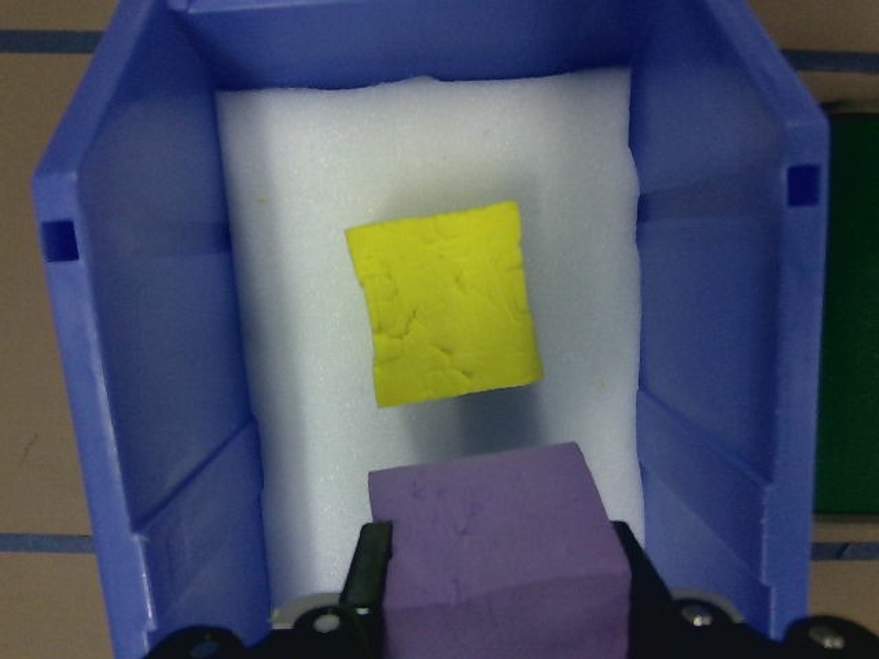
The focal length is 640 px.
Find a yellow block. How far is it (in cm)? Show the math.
Position in the image: (444, 302)
Opposite edges: (431, 216), (460, 395)
Size in pixels = √((460 - 431)² + (395 - 216)²) = 181 px
Physical size ≈ 6.1 cm
Depth = focal length · physical size / size in pixels = 640 · 6.1 / 181 = 21.6 cm
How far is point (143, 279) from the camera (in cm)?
19.4
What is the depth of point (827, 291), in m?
0.242
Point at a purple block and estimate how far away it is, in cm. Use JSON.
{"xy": [493, 548], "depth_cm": 14.0}
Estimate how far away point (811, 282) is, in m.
0.166
